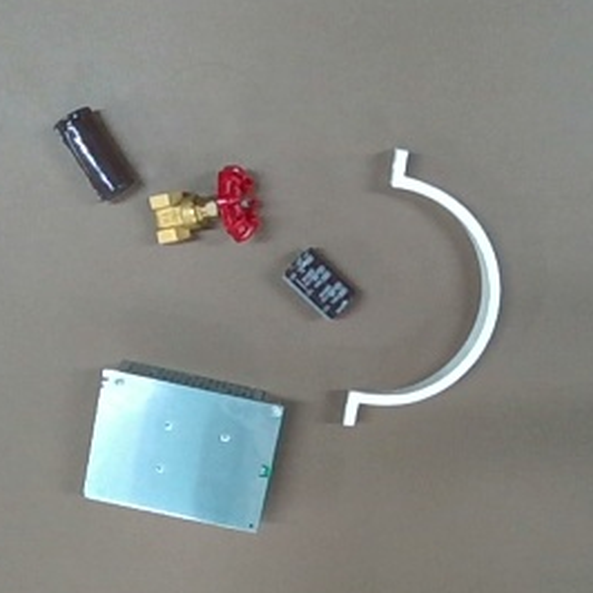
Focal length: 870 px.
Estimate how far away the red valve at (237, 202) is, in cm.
58.4
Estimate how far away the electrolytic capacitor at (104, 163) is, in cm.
59.5
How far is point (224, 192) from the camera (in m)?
0.578
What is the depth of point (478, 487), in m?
0.651
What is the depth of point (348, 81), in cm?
60.0
